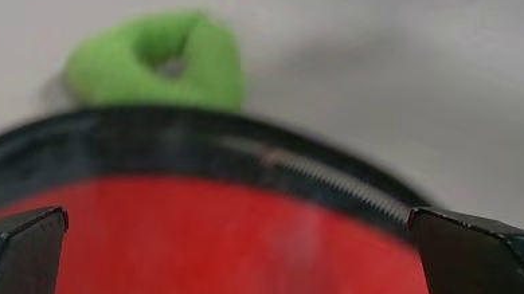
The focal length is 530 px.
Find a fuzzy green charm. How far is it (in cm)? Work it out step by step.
Location: (114, 69)
Endpoints: (71, 55), (240, 61)
Apparent size = sqrt((240 - 71)**2 + (61 - 55)**2) = 169 px
Real size ~ 7.6 cm
Depth = focal length * real size / apparent size = 530 * 7.6 / 169 = 23.8 cm
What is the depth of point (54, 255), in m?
0.098
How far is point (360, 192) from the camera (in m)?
0.190
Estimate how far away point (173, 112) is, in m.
0.199
